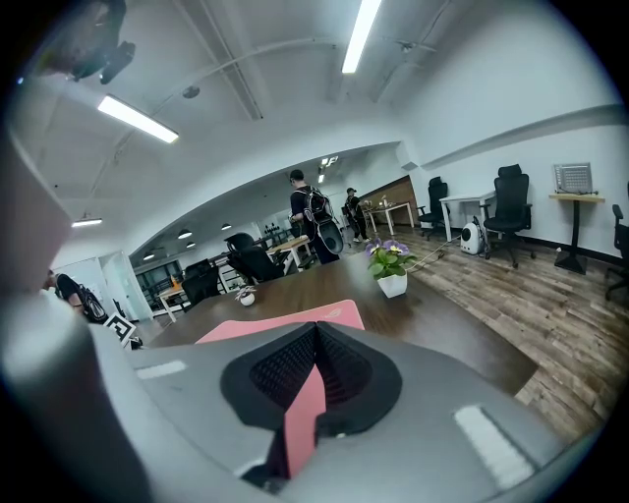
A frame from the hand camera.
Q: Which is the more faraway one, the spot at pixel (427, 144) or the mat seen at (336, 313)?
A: spot at pixel (427, 144)
